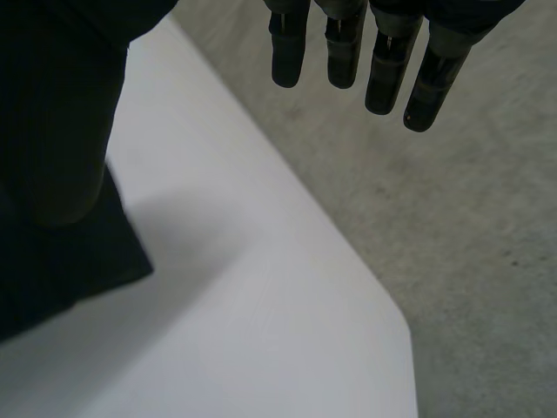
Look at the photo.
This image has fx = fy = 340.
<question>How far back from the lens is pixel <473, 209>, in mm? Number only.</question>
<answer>564</answer>
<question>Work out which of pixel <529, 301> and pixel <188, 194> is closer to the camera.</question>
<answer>pixel <188, 194></answer>
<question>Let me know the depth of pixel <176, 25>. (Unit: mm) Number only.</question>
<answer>620</answer>
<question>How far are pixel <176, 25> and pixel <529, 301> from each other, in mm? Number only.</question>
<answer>785</answer>
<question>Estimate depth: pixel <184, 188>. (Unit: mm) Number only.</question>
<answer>342</answer>
